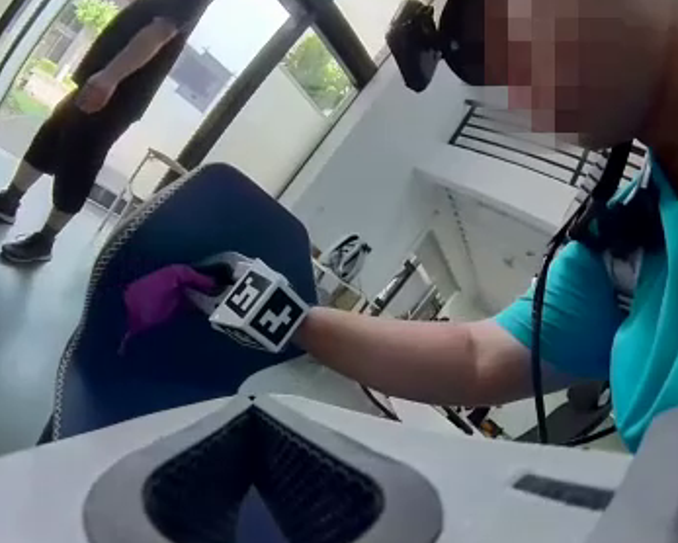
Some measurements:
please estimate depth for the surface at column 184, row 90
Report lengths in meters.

Roughly 1.875 m from the viewpoint.

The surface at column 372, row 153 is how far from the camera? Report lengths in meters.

It's 3.117 m away.

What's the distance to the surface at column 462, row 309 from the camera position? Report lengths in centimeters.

It's about 740.6 cm away.

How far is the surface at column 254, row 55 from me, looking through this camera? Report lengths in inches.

The depth is 82.8 in.

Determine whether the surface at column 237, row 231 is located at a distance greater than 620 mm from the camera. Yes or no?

no

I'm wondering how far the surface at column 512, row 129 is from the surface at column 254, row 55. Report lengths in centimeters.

About 310.9 cm.

